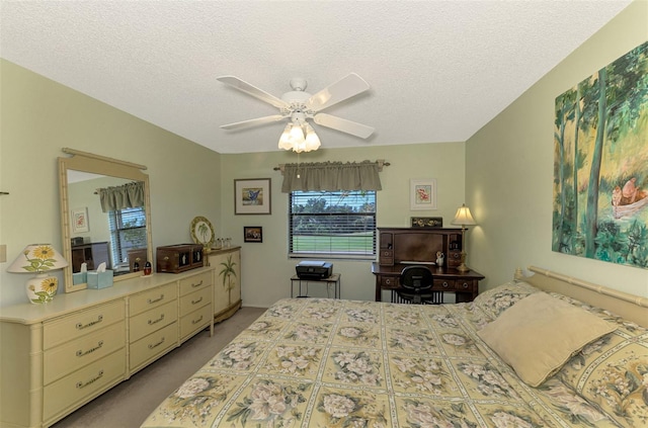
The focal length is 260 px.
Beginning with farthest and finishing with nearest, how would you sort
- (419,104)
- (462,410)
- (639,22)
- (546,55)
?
1. (419,104)
2. (546,55)
3. (639,22)
4. (462,410)

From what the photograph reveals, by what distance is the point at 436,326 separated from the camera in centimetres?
188

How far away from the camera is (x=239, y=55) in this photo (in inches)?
66.6

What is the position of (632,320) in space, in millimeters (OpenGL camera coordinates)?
(1478, -510, -1251)

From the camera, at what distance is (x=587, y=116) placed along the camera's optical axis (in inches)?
60.5

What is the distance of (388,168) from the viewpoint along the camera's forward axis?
391 cm

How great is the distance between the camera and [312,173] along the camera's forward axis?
399 cm

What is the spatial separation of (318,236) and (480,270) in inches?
88.6

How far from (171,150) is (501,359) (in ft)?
12.5

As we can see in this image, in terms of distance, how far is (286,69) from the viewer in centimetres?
183

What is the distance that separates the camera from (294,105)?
1792mm

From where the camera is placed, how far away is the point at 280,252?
420 cm

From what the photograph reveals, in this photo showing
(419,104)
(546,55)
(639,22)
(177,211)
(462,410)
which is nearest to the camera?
(462,410)

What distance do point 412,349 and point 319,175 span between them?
2865 millimetres

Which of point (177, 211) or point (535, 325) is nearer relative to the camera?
point (535, 325)

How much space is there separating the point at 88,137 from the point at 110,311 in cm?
154

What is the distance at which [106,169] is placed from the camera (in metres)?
2.45

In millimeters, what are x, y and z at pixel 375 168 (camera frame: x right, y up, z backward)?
(757, 674, -3861)

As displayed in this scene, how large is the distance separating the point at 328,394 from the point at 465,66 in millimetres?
2176

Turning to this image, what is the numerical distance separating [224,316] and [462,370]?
3247mm

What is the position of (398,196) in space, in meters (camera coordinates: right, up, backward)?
(1.11, 0.26, -3.88)

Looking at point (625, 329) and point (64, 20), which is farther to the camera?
point (64, 20)

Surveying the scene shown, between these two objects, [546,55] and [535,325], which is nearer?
[535,325]
